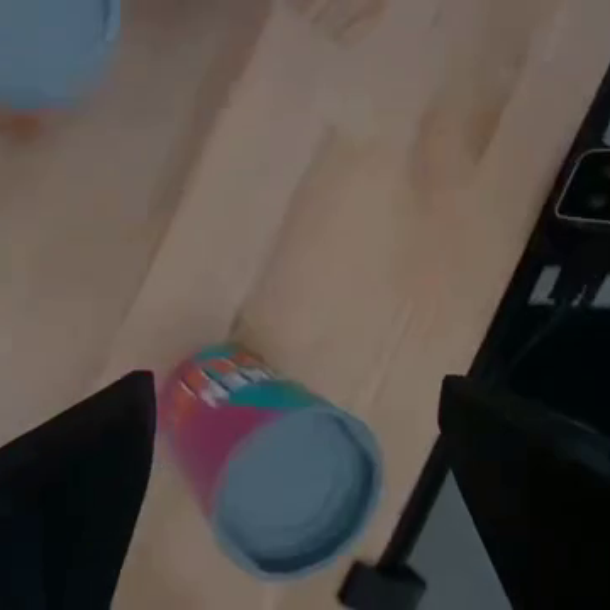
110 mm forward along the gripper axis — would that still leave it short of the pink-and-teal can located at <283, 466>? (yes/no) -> no
